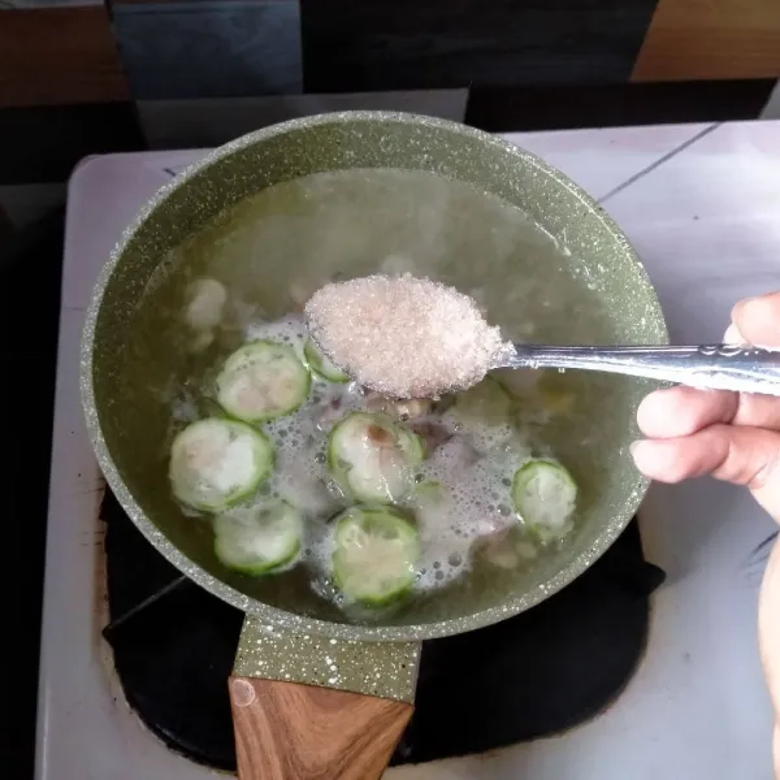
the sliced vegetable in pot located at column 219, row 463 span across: 0.04 meters
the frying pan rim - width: 0.19 meters
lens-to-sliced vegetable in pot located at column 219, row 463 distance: 0.53 meters
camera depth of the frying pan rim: 0.47 meters
